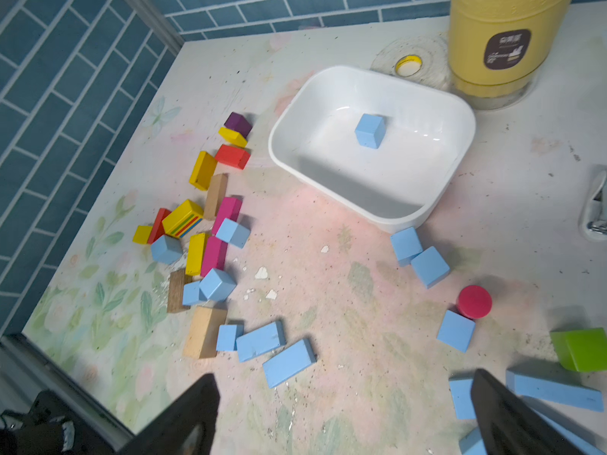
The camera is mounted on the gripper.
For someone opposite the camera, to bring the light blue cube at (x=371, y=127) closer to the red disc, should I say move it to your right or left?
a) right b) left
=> b
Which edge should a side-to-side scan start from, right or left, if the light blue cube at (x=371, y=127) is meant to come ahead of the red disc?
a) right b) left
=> b
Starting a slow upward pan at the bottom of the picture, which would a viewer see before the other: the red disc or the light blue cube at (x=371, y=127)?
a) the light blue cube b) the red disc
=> b
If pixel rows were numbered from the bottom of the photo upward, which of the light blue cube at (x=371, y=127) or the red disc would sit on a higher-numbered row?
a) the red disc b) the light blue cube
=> b
